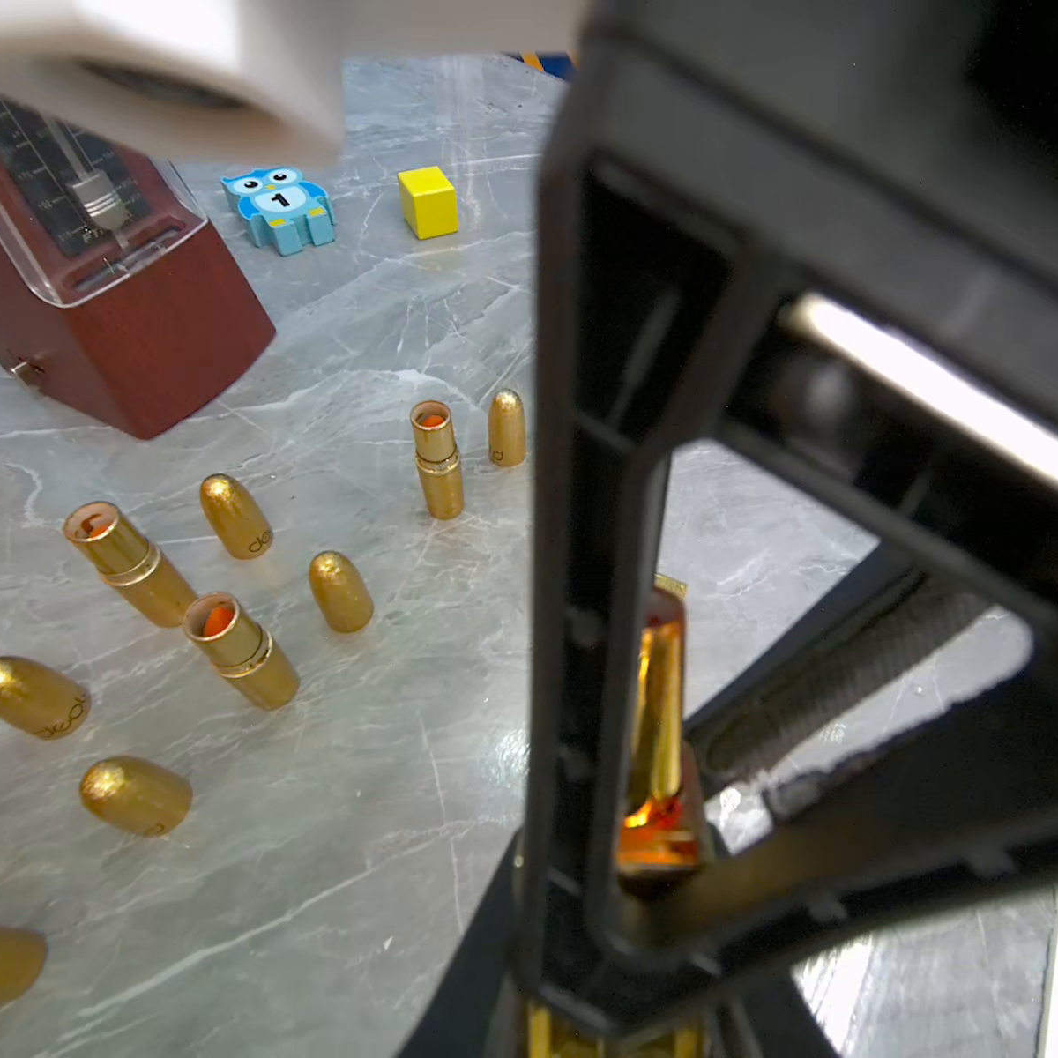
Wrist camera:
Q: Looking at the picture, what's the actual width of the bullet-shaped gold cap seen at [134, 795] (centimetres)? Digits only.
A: 2.2
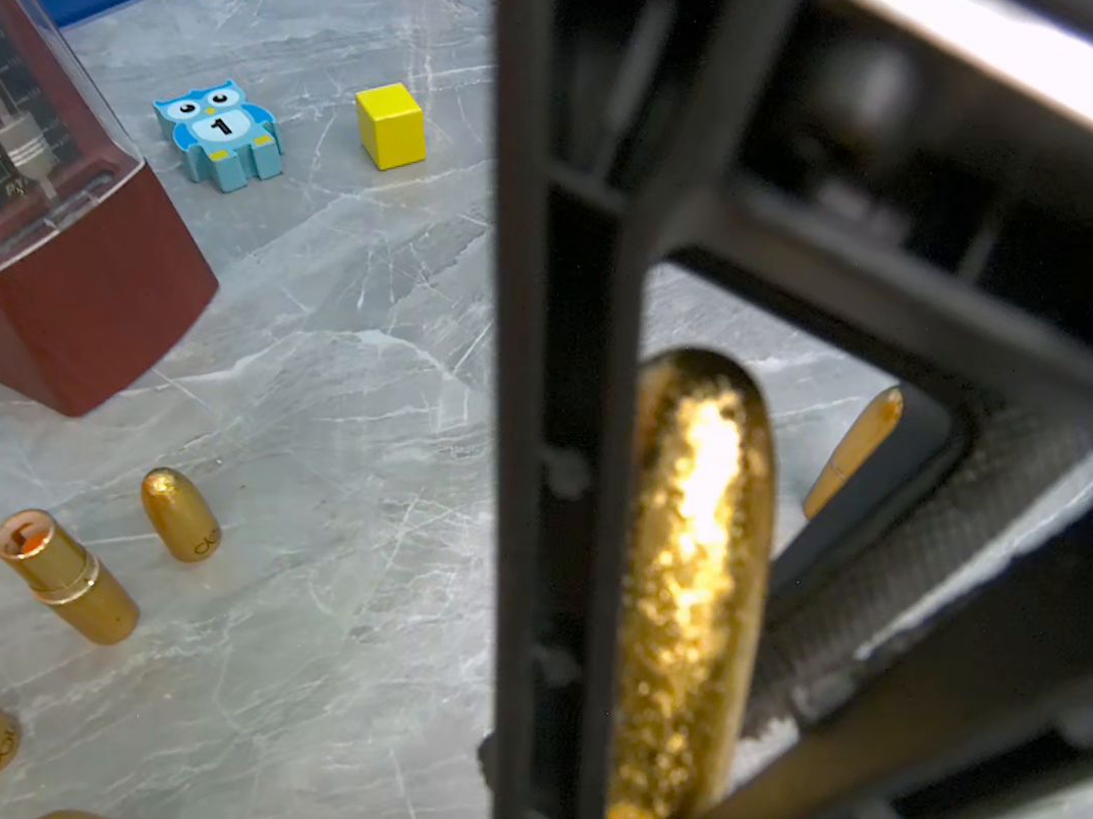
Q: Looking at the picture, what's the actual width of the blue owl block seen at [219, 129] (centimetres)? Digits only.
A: 5.1
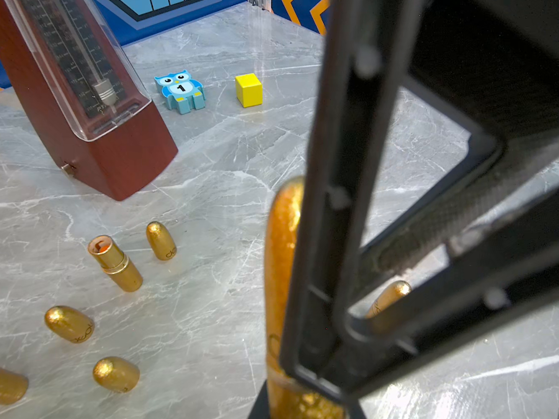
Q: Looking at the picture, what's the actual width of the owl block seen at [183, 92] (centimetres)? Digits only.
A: 5.2
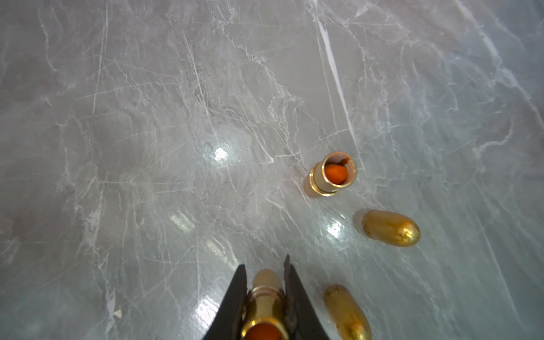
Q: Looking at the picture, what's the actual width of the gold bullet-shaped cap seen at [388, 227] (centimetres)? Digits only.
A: 1.8
